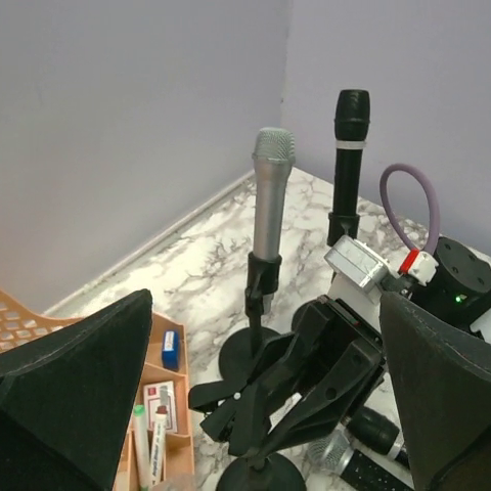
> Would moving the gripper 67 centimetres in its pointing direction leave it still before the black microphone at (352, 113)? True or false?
false
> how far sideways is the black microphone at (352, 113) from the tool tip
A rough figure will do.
9 centimetres to the right, approximately.
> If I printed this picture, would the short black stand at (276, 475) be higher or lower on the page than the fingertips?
In the picture, the short black stand at (276, 475) appears lower than the fingertips.
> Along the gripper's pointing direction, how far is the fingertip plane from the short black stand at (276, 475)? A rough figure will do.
2 centimetres from the fingertips.
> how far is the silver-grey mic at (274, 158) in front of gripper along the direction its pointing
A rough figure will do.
About 28 centimetres.
